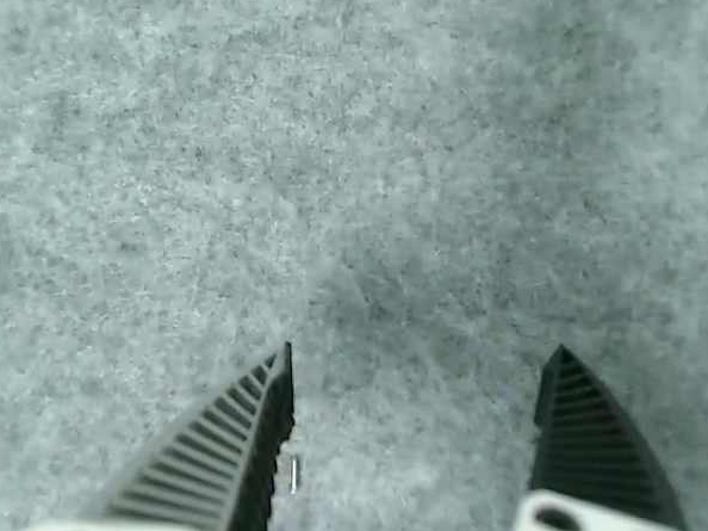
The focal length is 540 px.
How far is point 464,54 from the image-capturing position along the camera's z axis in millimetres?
160

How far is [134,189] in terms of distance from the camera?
159mm

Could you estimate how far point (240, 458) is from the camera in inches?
3.47

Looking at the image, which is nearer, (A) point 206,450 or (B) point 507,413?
(A) point 206,450

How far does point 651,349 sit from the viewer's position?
15.8 cm

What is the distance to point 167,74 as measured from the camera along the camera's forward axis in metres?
0.160

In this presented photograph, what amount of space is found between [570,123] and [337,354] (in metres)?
0.096

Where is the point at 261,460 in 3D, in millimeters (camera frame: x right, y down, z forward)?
(-16, 34, 95)

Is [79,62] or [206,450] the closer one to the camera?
[206,450]

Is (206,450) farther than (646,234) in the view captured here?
No

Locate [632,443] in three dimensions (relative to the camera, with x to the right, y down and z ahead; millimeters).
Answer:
(43, 28, 84)

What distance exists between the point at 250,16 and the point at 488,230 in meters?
0.094

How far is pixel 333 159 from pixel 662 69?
0.329ft

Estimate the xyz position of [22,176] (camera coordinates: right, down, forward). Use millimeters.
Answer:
(-98, -26, 159)

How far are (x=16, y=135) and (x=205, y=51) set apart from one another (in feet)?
0.200

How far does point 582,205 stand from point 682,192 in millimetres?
29

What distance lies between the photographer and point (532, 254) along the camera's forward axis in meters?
0.159

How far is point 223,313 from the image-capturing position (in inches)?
6.23

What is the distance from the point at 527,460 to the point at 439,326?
0.046 metres

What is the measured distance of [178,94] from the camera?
0.160 metres

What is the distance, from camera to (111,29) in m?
0.160
